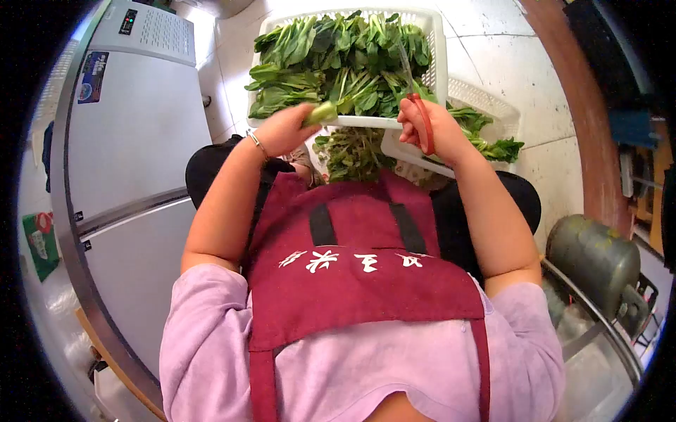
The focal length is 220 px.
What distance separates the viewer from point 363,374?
14.3 centimetres

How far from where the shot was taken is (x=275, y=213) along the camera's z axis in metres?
0.398

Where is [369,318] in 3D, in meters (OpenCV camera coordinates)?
(0.016, 0.078, 0.159)

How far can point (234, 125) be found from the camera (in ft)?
2.581

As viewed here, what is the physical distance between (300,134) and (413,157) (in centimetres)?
42.2

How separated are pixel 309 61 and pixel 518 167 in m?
0.831

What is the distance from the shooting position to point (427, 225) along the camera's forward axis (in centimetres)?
37.9

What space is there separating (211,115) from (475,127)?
44.93 inches

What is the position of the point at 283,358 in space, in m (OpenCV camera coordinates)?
(-0.050, 0.103, 0.133)

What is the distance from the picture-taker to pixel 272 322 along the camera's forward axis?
0.154 m

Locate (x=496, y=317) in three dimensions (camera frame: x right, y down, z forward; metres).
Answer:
(0.153, 0.102, 0.171)

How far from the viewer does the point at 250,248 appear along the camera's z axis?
292mm

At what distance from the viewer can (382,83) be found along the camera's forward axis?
1.387 feet

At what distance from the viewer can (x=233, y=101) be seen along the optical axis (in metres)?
0.749

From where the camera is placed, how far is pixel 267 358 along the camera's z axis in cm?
12.9
